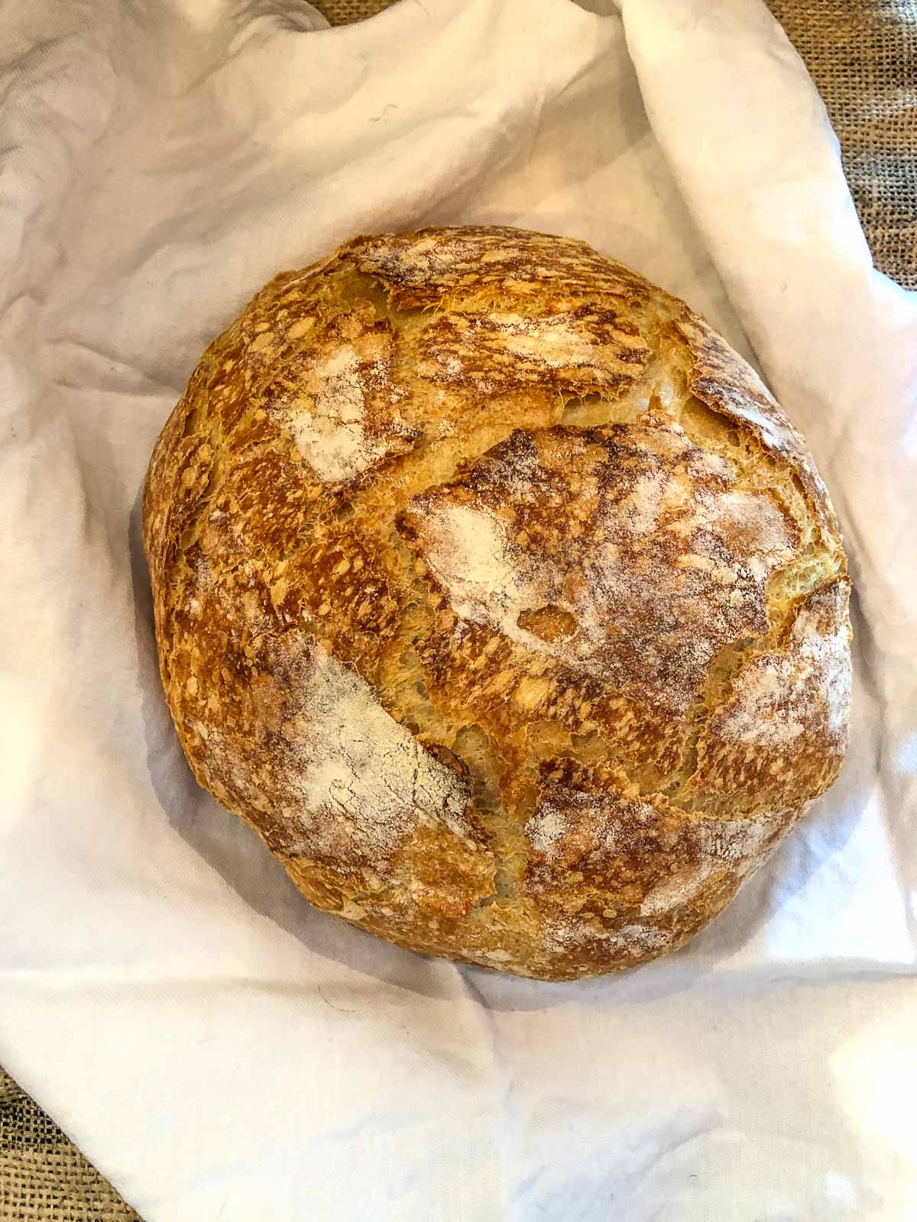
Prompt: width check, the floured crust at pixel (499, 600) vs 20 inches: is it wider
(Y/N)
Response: N

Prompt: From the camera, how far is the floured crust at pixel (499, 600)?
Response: 17.9 inches.

